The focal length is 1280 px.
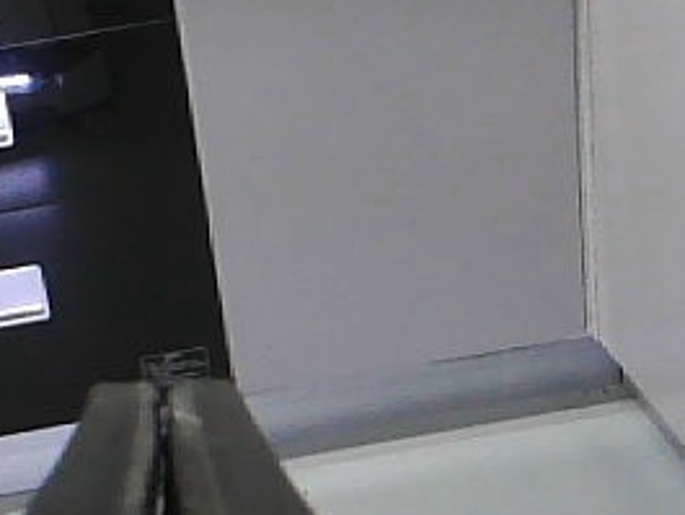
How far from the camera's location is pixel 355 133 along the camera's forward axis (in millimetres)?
1553

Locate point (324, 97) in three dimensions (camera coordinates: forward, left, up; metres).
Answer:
(1.525, 0.021, 0.191)

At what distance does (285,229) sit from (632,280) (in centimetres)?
40.5

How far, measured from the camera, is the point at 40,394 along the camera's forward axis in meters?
1.629

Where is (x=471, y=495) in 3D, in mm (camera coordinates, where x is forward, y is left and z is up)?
(1627, -153, -288)

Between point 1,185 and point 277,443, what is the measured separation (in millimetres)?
519

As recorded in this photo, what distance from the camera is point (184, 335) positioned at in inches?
64.23

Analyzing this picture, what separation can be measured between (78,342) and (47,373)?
0.194 feet

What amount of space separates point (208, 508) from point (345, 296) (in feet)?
5.116

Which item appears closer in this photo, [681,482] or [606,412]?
[681,482]

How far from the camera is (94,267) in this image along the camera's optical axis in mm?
1564

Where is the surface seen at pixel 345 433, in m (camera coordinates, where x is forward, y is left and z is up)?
(1.748, -0.001, -0.234)

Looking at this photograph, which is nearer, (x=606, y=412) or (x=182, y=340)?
(x=182, y=340)

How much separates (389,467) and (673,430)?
0.367m

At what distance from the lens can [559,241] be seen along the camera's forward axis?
1.678m

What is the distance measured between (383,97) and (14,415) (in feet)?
2.048

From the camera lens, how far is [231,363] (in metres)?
1.664

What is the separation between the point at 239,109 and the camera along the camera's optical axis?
4.952ft

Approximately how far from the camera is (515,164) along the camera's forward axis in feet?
5.304

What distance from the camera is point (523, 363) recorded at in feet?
5.780
